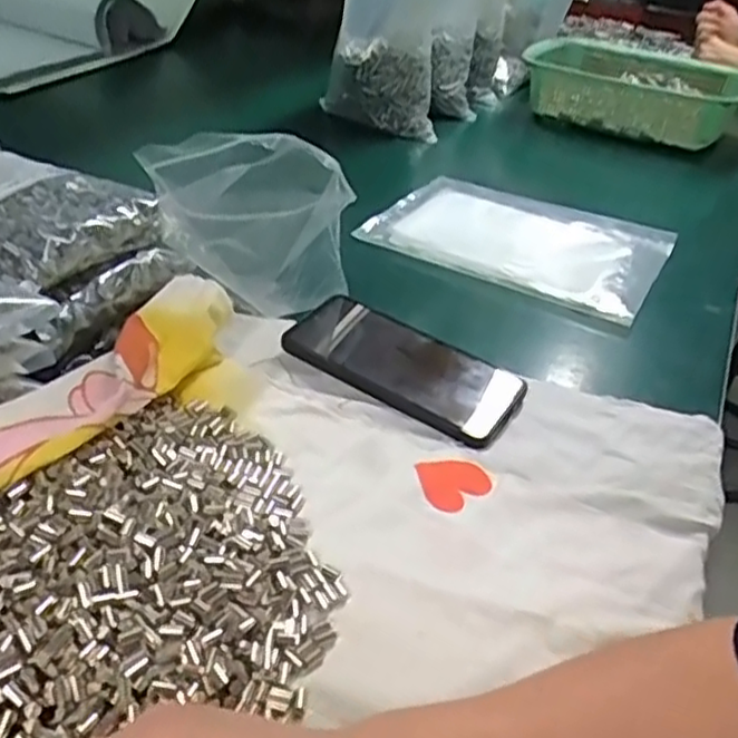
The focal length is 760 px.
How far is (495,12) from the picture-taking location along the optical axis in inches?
41.89

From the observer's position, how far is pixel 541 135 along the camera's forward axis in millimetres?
1063

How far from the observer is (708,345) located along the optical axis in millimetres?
615

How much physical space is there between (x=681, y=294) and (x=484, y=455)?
31.8cm

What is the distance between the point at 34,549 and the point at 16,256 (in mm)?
182

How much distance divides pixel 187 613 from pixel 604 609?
0.206 m

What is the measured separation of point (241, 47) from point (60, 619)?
4.004 feet

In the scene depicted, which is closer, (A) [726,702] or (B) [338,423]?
(A) [726,702]

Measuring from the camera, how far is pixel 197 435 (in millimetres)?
463

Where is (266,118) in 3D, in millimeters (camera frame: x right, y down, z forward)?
(-147, -362, 1105)

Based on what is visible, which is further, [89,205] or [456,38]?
[456,38]

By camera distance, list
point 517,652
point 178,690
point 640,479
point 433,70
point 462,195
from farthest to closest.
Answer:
point 433,70, point 462,195, point 640,479, point 517,652, point 178,690

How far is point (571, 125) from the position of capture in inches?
41.02

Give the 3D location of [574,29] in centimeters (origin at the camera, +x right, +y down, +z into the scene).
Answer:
(42.6, -70.3, 158.3)

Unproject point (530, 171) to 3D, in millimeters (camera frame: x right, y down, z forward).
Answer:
(238, -292, 1128)

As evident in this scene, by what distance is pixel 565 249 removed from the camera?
735 millimetres

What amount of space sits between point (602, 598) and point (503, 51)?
0.967m

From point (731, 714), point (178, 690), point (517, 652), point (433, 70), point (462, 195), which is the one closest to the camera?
point (731, 714)

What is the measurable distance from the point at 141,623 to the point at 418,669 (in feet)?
0.423

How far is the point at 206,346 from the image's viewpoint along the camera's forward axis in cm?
50.0

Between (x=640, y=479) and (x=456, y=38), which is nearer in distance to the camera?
(x=640, y=479)

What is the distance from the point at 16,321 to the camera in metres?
0.399

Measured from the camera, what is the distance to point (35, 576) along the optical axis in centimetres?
34.8
